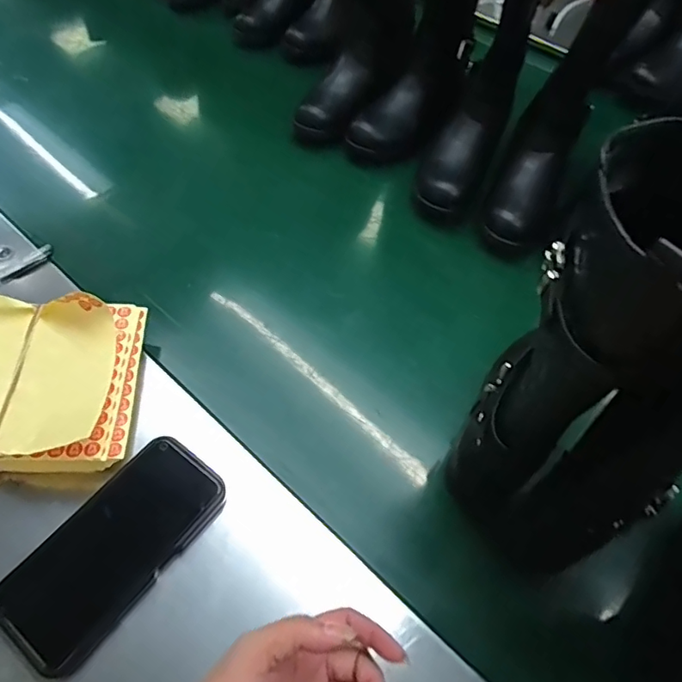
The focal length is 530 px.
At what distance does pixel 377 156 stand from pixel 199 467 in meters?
0.507

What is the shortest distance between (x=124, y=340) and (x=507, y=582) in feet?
1.446

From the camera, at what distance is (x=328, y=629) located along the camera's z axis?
1.017ft

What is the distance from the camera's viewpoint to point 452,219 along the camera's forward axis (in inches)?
27.57

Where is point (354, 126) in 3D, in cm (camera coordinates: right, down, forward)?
(1.8, -28.9, 70.0)

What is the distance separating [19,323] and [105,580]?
0.799ft

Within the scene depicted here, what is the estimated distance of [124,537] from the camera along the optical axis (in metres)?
0.397

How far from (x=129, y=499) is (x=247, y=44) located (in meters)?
0.797

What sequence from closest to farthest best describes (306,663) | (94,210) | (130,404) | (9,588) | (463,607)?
1. (306,663)
2. (9,588)
3. (130,404)
4. (463,607)
5. (94,210)

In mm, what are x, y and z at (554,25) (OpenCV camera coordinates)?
(381, -566, 945)

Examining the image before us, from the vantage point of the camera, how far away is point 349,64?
0.725m

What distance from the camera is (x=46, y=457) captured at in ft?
1.325

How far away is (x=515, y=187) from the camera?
2.079ft

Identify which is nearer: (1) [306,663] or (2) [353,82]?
(1) [306,663]

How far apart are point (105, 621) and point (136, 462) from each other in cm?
11.4

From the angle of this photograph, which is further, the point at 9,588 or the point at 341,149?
the point at 341,149

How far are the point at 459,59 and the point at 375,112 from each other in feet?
0.424

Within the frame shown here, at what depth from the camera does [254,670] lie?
0.972 ft

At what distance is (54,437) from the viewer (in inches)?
15.67

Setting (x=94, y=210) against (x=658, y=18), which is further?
(x=94, y=210)

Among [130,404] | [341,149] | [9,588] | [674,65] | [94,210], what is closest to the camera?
[9,588]

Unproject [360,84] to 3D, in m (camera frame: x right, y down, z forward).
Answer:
(0.027, -0.363, 0.734)

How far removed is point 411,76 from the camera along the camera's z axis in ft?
2.352
